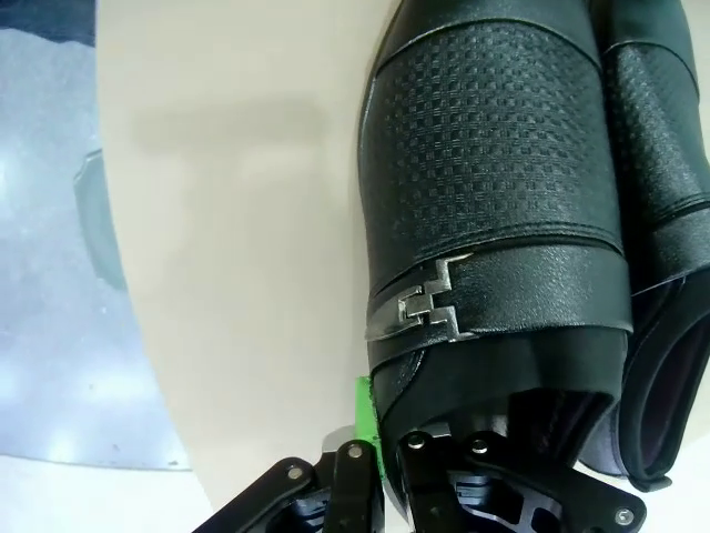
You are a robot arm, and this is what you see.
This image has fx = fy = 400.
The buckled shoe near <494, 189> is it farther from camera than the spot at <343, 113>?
No.

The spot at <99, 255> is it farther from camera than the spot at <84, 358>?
No.

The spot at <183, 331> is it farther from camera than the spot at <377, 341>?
Yes.

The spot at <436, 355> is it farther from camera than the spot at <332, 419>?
No.

